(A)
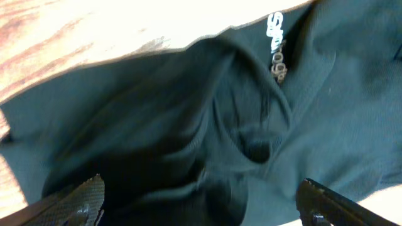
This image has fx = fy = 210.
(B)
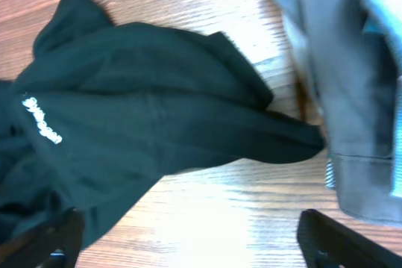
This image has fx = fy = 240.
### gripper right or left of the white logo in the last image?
right

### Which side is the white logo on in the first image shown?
right

